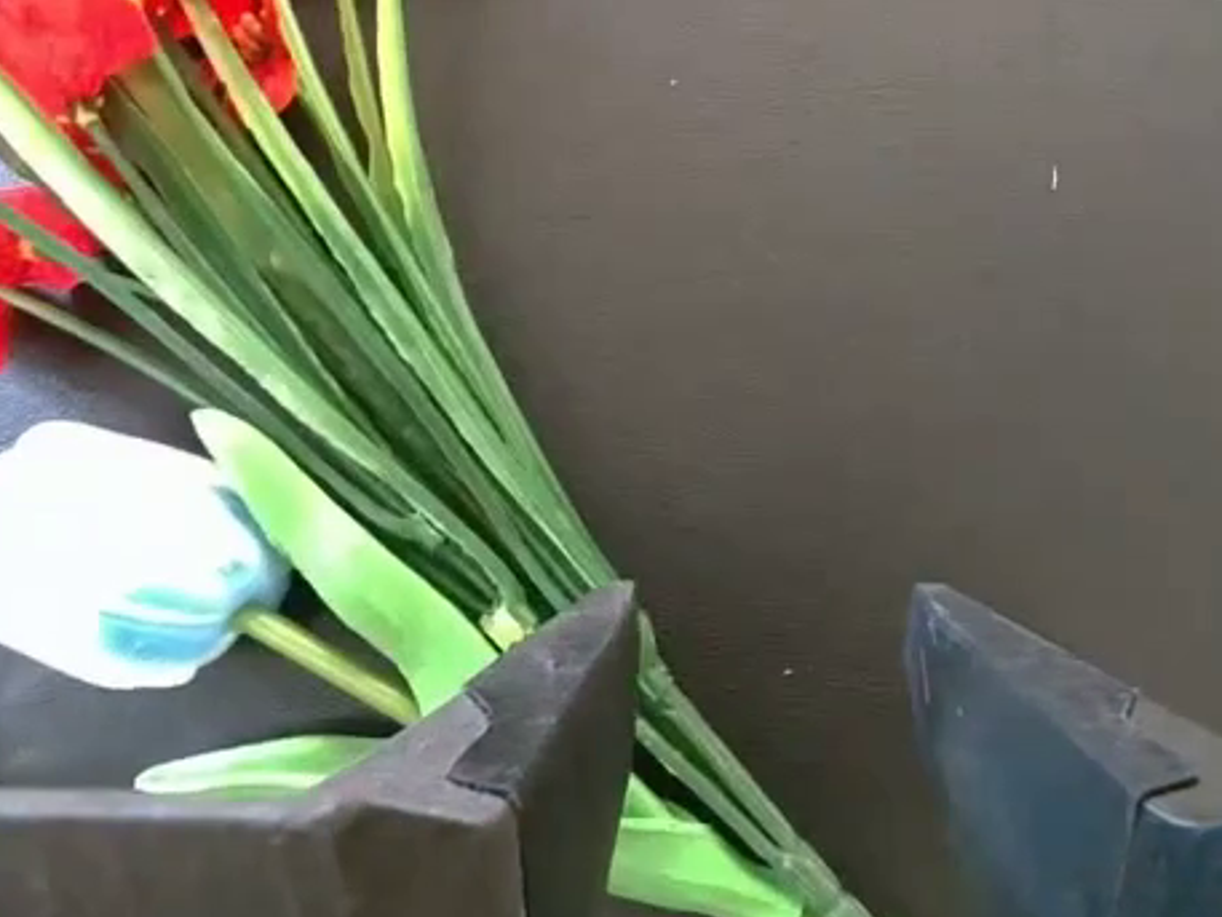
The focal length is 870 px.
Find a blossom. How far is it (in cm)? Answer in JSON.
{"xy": [89, 546], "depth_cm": 11.9}
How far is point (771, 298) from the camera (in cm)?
14.5
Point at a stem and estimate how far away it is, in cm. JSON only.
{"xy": [260, 621], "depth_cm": 12.7}
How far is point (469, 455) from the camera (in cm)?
13.0
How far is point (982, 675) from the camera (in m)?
0.082
